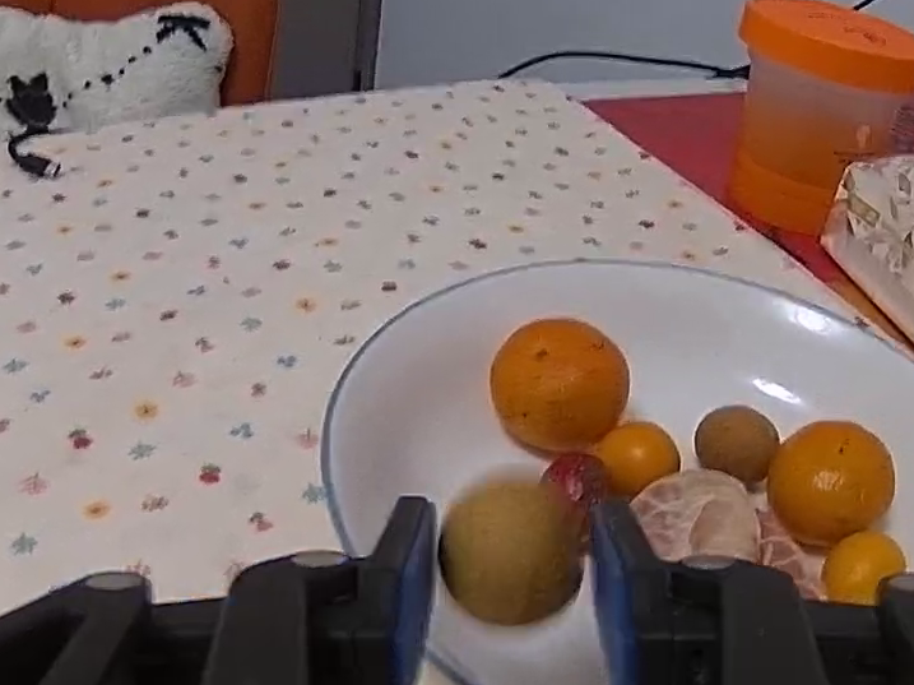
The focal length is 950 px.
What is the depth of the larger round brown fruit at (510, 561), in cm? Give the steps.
True span ≈ 2.4 cm
Opposite edges: (498, 480), (520, 624)
Apparent span = √((520 − 498)² + (624 − 480)²) = 146 px
Depth = focal length × true span / apparent span = 950 × 2.4 / 146 = 15.6 cm
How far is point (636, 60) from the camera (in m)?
1.23
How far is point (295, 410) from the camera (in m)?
0.30
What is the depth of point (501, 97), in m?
0.57
